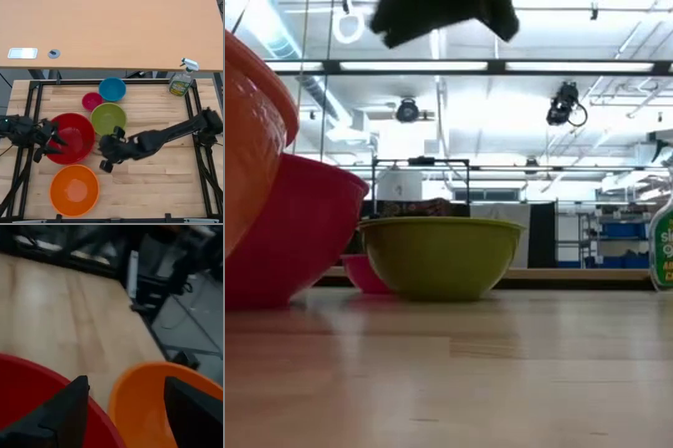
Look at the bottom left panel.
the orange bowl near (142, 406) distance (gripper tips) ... 26 centimeters
